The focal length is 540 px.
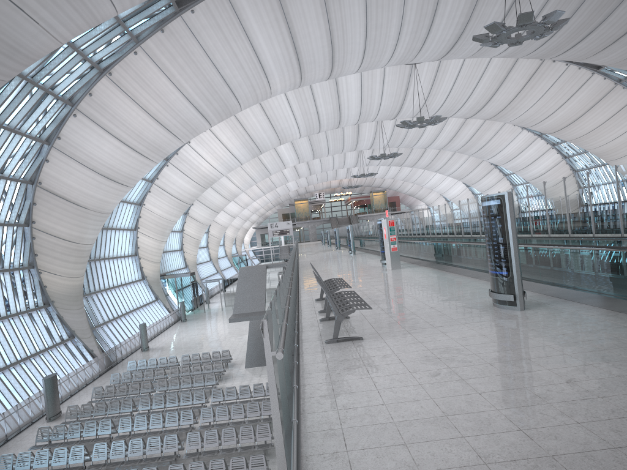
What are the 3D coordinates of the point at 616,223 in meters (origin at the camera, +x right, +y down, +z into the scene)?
(5.68, -0.22, 10.17)

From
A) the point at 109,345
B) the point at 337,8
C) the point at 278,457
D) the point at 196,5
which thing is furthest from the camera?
the point at 109,345

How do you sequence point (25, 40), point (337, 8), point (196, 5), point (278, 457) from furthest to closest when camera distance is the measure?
1. point (337, 8)
2. point (196, 5)
3. point (25, 40)
4. point (278, 457)

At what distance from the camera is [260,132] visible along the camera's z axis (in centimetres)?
4704

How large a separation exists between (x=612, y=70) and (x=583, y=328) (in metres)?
43.8

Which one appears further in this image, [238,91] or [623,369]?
[238,91]

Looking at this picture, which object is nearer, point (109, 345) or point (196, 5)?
point (196, 5)

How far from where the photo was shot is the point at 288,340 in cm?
611

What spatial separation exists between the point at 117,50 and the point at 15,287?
13.0 metres

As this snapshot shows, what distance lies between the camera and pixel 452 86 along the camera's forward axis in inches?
1826

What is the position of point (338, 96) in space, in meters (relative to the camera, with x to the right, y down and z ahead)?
(2.08, -11.63, 45.52)

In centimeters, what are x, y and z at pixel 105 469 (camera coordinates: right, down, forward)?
(-643, 726, 1679)

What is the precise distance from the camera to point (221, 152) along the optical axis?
46.9 meters

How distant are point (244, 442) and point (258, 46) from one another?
19.7 m

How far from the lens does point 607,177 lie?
10333mm

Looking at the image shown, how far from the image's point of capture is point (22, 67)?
17075mm

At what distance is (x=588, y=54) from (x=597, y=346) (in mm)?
34401

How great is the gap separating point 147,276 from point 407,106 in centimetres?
2813

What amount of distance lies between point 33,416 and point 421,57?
29.1 metres

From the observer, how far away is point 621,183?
9893 mm

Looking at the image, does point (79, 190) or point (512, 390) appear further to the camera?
point (79, 190)

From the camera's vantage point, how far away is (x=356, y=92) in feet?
150

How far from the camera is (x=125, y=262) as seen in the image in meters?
45.4
